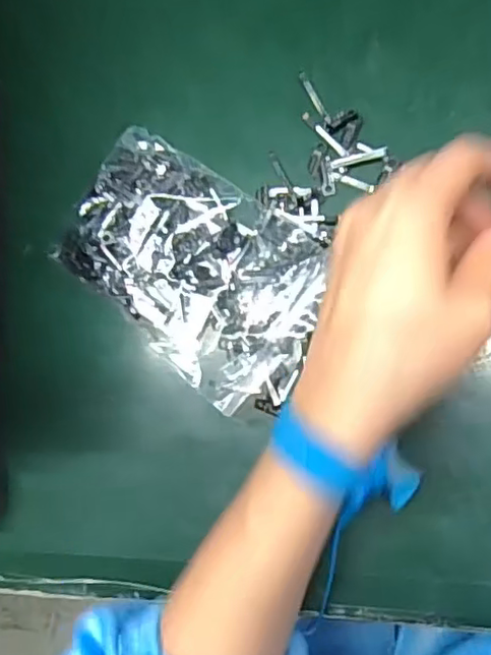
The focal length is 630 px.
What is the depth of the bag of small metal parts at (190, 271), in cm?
32.9
